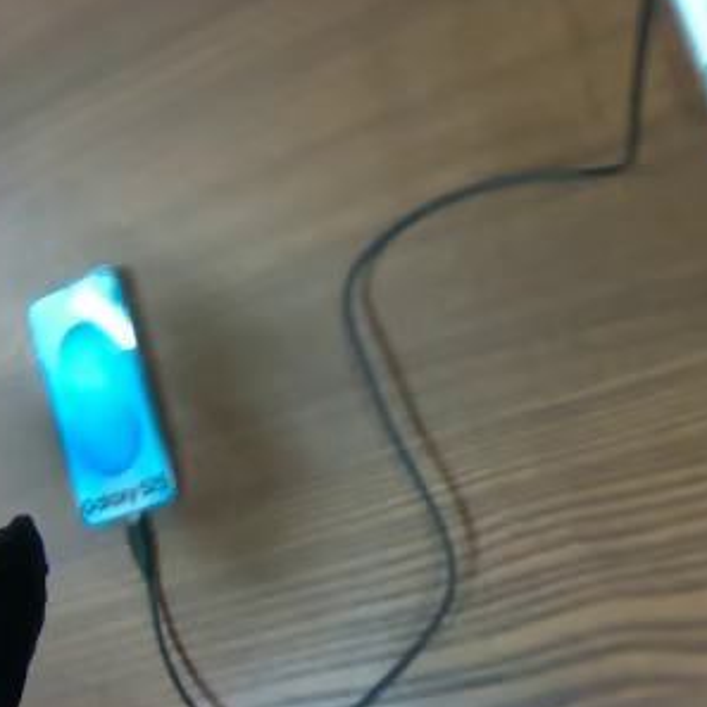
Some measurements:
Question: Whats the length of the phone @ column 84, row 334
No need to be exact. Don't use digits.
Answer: one hundred forty-four millimetres

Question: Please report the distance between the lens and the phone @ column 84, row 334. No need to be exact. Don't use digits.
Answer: four hundred sixty-three millimetres

